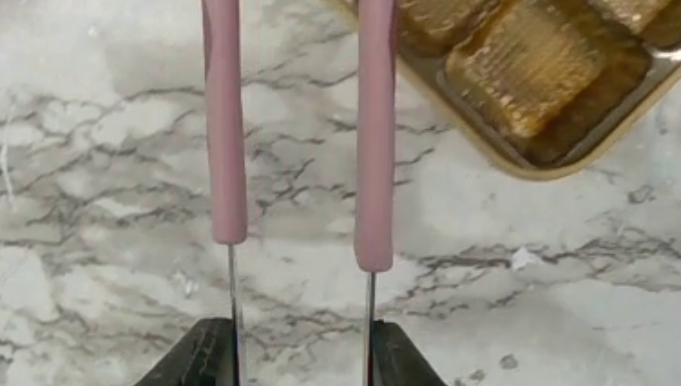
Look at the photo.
(1) What's the z-distance of the gold gridded box seen at [538, 51] from the camera? Reply in plain English.
Solution: The gold gridded box seen at [538, 51] appears at a camera distance of 25.7 centimeters.
(2) Please report the distance between the lens and the surface at [113, 269]. Reply in plain English.
Solution: The z-distance from the camera to the surface at [113, 269] is 29.6 centimeters.
(3) The surface at [546, 250] is how far from the camera? Reply in plain English.
Solution: From the viewpoint of this photo, the surface at [546, 250] is 27.0 centimeters away.
(4) distance from camera to the surface at [205, 267]? Reply in plain English.
Solution: The depth at the surface at [205, 267] is 29.0 centimeters.
